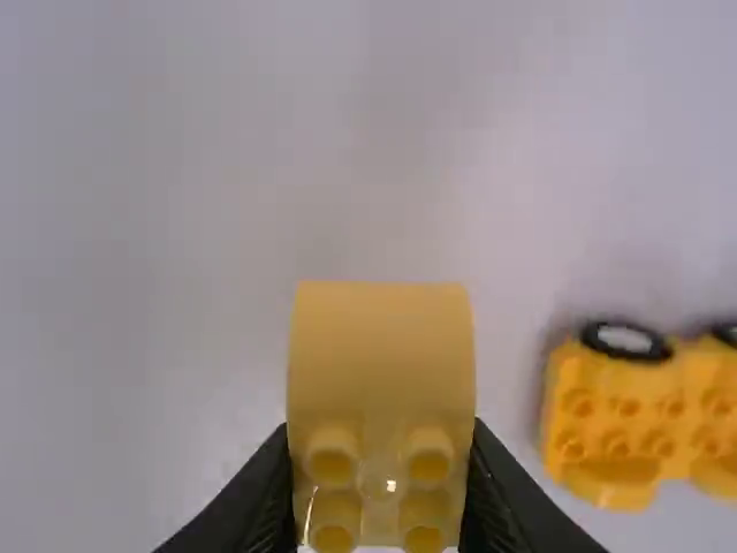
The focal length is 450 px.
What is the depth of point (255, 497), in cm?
6.3
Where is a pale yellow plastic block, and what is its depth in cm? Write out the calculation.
Position in the image: (382, 383)
Edges: (288, 417), (473, 417)
Apparent size = 473 - 288 = 185 px
Physical size ≈ 3.1 cm
Depth = focal length × physical size / apparent size = 450 × 3.1 / 185 = 7.5 cm
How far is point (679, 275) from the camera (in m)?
0.161
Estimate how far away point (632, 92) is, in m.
0.141
